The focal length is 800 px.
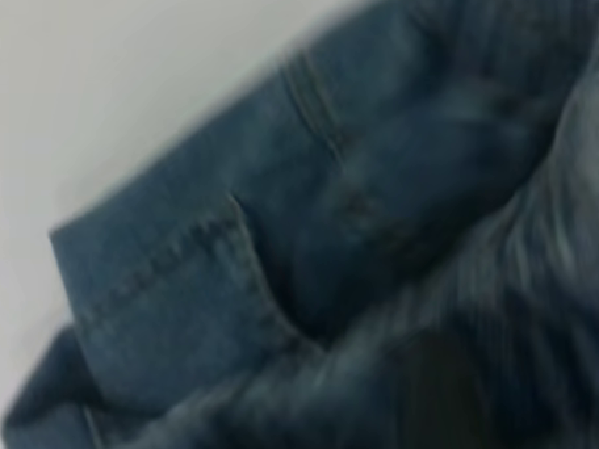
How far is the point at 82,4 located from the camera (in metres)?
0.420

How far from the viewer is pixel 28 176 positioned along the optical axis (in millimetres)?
421

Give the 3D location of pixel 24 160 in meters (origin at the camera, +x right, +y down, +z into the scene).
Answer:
(-0.146, -0.034, 0.422)

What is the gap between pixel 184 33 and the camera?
1.334 feet

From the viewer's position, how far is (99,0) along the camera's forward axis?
0.418 metres

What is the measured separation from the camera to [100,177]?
411 millimetres

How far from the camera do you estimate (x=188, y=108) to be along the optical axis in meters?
0.403

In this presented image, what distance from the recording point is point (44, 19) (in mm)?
425

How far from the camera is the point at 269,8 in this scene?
397 mm
